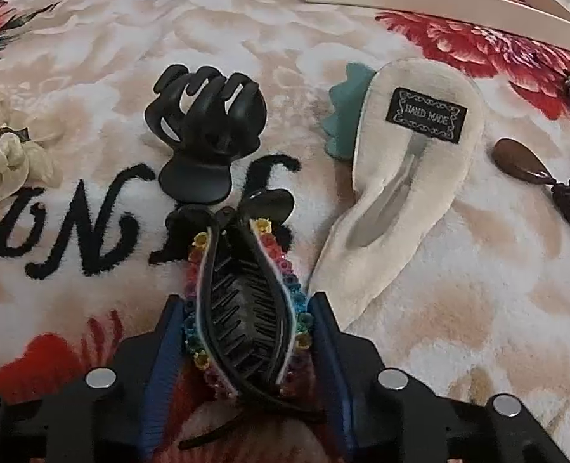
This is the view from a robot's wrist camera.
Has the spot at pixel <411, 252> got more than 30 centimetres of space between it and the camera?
nope

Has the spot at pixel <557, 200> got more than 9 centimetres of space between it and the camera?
yep

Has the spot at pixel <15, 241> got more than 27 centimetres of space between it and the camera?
nope

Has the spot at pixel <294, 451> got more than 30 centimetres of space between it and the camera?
nope

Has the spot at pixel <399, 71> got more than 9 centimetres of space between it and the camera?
yep

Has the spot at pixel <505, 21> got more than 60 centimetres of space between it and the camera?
nope

